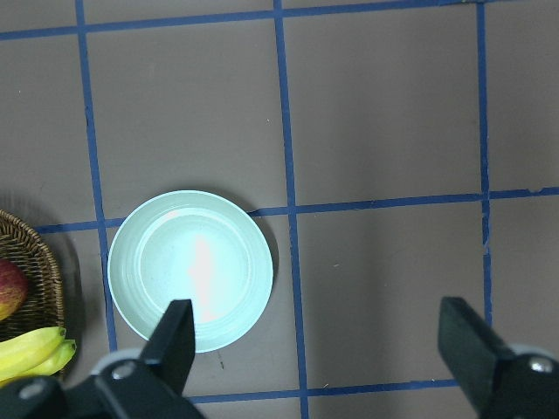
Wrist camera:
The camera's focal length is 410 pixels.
Q: how far is point <500, 371> from point <439, 144> in real life
Give it in inches.
A: 17.1
Q: how far is point <480, 188> from point <353, 307> in real life
Give it in inches.
A: 8.5
Q: how far is point <424, 106> from point <508, 174> in real life
Give it in inches.
A: 5.3
